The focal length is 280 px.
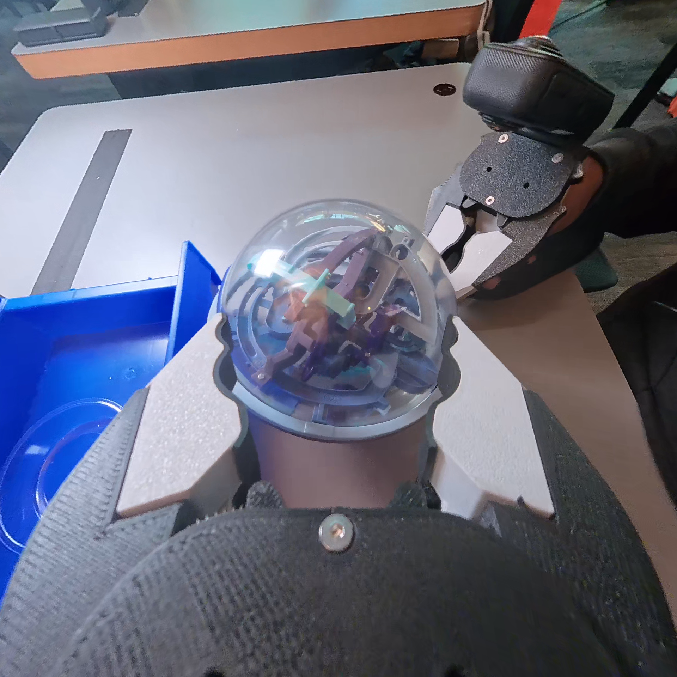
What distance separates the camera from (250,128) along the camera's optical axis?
0.442 meters

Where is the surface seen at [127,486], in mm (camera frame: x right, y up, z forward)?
(-45, -32, 60)

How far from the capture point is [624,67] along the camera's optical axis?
170.0cm

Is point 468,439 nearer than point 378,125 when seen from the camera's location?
Yes

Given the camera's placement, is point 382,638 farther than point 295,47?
No

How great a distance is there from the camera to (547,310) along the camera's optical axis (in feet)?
0.925

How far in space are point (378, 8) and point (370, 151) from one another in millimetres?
250

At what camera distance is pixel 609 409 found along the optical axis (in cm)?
23.9

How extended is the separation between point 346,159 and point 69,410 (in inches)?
16.94

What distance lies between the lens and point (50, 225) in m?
0.380

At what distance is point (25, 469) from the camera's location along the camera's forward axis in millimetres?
242

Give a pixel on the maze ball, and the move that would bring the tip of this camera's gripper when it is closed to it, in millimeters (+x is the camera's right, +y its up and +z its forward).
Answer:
(335, 315), offset (-1, -3, -17)

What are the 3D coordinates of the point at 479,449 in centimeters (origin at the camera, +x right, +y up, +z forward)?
(3.4, -2.7, 6.9)

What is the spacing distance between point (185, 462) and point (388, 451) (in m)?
0.200

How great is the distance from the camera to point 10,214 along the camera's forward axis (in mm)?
395

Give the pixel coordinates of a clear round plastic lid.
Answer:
[55,469]

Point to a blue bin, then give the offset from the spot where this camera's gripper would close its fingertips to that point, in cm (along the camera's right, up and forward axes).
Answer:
[91, 329], offset (-26.0, -0.5, 14.7)

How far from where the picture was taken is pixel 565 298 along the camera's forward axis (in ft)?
0.937

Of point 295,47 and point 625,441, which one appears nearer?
point 625,441

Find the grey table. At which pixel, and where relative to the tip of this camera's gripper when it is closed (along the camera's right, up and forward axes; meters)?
(256, 146), offset (-0.122, 0.270, 0.269)

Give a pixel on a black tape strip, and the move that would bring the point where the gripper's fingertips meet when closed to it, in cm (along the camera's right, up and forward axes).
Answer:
(84, 208), offset (-34.9, 16.4, 23.7)
